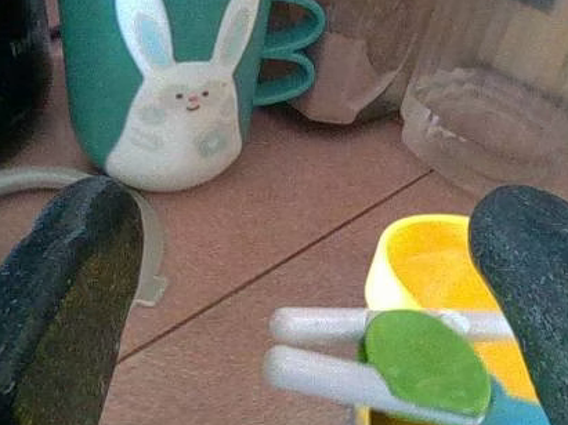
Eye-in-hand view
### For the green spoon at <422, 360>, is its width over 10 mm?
Yep

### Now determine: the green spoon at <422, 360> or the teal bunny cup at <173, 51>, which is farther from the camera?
That would be the teal bunny cup.

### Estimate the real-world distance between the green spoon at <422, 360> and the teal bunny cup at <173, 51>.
Around 13.0 cm, point to point.

